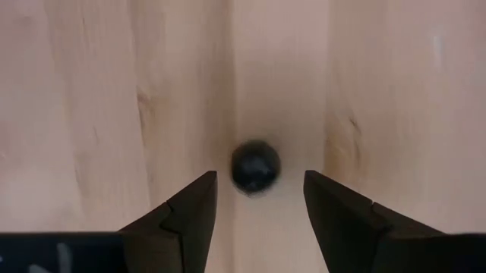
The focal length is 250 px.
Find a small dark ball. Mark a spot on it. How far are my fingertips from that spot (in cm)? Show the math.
Where the fingertips would meet: pixel (265, 181), depth ≈ 10.9 cm
Small dark ball: pixel (256, 167), depth ≈ 10.3 cm
Ahead = object depth − fingertip depth = 10.3 − 10.9 = -0.6 cm
Right of the fingertips ≈ -0.5 cm
Down from the fingertips ≈ -0.7 cm
Straight-line distance = √(ahead² + right² + down²) = √((-0.6)² + (-0.5)² + (-0.7)²) = 1.0 cm
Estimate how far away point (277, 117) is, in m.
0.109
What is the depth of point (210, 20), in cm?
10.5
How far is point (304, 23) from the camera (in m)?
0.099
